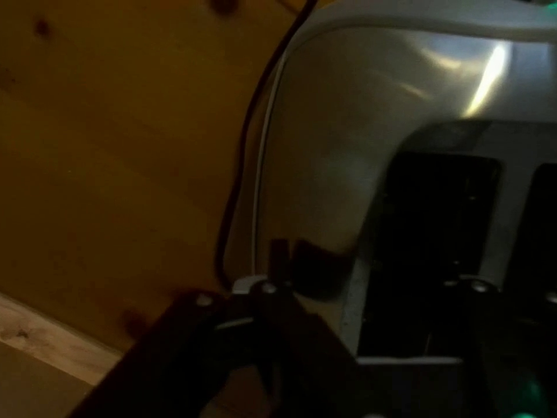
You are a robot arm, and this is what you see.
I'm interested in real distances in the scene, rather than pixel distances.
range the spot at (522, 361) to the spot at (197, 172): 26.0 centimeters
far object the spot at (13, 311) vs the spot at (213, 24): The spot at (13, 311)
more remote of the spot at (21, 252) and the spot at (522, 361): The spot at (21, 252)
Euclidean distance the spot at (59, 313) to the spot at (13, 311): 3.3 centimeters
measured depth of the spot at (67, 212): 32.2 centimeters
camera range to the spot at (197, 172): 31.6 centimeters
